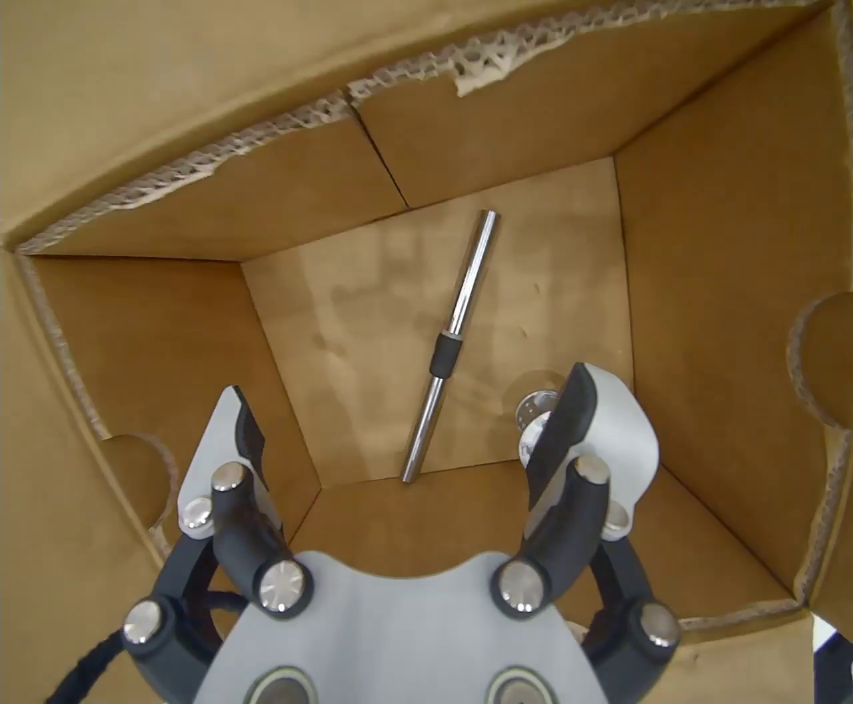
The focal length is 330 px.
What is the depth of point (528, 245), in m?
0.238
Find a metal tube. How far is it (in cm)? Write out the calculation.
Location: (460, 314)
Opposite edges: (409, 483), (487, 210)
Span in pixels = sqrt((487 - 409)^2 + (483 - 210)^2) = 284 px
Actual span ≈ 23.2 cm
Depth = focal length * actual span / span in pixels = 330 * 23.2 / 284 = 27.0 cm
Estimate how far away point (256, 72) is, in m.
0.089
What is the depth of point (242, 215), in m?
0.167
